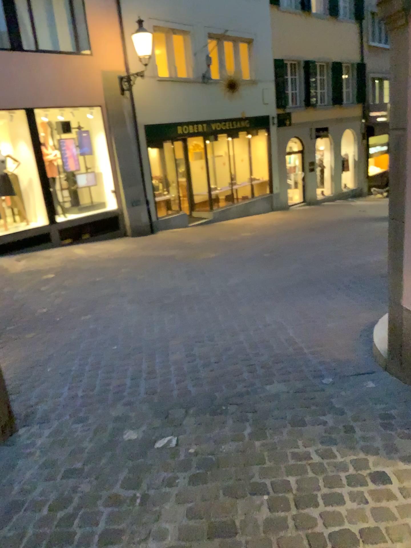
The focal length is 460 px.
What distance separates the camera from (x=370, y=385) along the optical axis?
2.86 metres

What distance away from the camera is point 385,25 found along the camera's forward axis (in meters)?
2.43

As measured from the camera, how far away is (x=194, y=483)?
6.77 ft

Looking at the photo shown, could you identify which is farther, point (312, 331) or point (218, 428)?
point (312, 331)

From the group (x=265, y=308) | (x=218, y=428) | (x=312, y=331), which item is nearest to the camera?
(x=218, y=428)

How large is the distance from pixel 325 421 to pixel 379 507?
68 cm

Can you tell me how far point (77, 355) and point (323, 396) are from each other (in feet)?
6.62

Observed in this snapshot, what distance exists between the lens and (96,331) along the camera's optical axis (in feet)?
13.9

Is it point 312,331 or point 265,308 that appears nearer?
point 312,331

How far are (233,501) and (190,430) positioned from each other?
0.63 metres

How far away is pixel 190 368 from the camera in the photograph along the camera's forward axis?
334 cm

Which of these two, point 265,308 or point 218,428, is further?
point 265,308

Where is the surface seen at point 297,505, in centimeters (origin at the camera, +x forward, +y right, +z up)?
(185, 38, -96)

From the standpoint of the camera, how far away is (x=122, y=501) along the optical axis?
200 cm

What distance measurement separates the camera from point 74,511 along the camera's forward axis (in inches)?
77.0

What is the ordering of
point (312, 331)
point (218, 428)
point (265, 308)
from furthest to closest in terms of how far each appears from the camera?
point (265, 308), point (312, 331), point (218, 428)

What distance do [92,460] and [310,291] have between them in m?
3.20

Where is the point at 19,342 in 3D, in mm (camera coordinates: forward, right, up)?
(4164, -1682, -677)

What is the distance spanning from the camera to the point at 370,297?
4594mm

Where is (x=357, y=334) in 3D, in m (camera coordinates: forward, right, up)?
(3.70, 1.24, -0.53)

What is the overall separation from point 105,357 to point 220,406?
1274 millimetres

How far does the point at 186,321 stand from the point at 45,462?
212 centimetres

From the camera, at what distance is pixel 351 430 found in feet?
7.71
